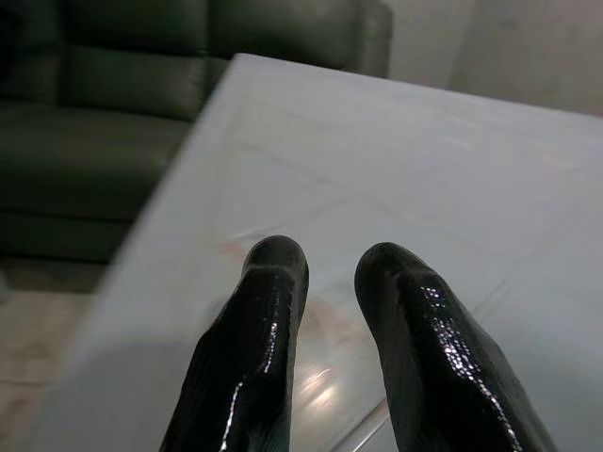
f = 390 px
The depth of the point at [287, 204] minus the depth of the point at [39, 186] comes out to -63.7 cm.
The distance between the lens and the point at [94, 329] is 14.0 cm.
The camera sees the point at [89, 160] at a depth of 88.5 cm.
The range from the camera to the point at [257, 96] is 47.0 cm.
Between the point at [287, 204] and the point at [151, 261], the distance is 9.8 cm.
